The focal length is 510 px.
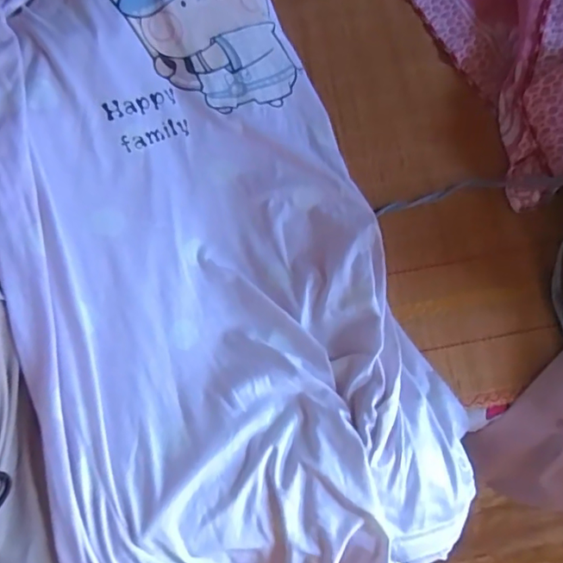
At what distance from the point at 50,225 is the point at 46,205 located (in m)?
0.018

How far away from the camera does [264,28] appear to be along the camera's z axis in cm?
51.8

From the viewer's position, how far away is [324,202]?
0.536 m

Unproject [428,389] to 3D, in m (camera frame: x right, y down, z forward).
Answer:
(0.144, 0.100, 0.518)

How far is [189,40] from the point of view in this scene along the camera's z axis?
48.7 centimetres

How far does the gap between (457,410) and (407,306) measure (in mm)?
110

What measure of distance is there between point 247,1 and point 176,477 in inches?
17.93

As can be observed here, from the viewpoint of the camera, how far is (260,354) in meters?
0.476

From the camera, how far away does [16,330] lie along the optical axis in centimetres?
40.6

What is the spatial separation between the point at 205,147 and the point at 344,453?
316 millimetres

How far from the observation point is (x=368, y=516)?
0.424 m

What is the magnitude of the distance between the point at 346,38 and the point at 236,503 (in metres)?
0.477

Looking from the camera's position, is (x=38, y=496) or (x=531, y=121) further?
(x=531, y=121)

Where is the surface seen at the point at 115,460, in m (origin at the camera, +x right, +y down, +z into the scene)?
(-0.124, 0.130, 0.402)

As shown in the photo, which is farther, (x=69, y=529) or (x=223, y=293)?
(x=223, y=293)

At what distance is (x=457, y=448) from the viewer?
497mm

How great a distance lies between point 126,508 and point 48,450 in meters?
0.071

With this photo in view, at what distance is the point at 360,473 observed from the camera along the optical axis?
42.8cm

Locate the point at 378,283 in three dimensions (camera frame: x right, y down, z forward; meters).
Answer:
(0.097, -0.002, 0.516)

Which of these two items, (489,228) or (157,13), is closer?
(157,13)

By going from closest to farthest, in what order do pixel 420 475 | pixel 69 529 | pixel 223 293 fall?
1. pixel 69 529
2. pixel 420 475
3. pixel 223 293

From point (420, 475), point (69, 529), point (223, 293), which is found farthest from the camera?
point (223, 293)

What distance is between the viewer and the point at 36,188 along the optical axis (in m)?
0.431
